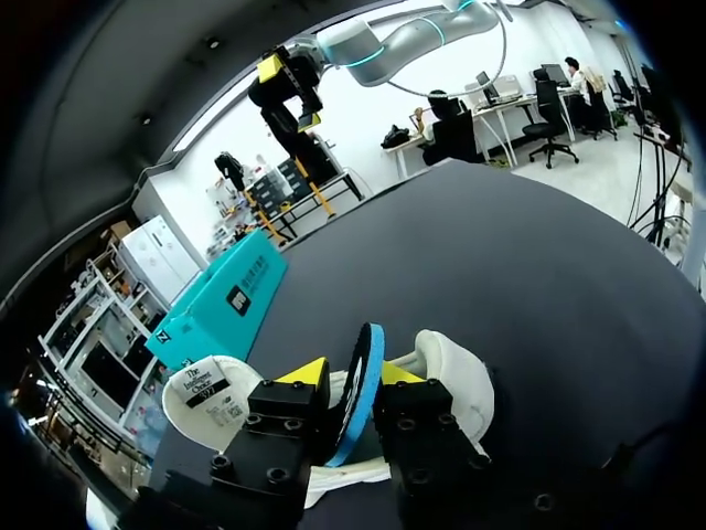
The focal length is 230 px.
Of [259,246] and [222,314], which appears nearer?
[222,314]

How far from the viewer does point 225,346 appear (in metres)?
0.380

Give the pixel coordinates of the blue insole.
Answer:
(355, 388)

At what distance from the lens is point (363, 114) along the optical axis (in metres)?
2.459

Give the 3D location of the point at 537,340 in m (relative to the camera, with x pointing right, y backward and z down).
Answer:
(0.177, -0.161, 0.066)

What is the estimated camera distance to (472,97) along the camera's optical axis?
214.9 centimetres

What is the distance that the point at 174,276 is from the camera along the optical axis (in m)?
2.415

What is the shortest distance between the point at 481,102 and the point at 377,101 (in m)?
1.394

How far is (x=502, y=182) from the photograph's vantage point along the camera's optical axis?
1.390 feet

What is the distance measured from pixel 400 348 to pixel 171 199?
3757 mm

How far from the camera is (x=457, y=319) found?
0.243m

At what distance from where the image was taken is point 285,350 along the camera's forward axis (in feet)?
1.227

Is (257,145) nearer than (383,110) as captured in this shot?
No

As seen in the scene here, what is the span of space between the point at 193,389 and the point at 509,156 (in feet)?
10.513

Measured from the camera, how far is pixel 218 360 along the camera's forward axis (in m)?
0.122

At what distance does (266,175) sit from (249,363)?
8.727ft

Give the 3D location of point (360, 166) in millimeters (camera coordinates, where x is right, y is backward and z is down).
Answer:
(118, -2806, -1355)

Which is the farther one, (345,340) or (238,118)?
(238,118)
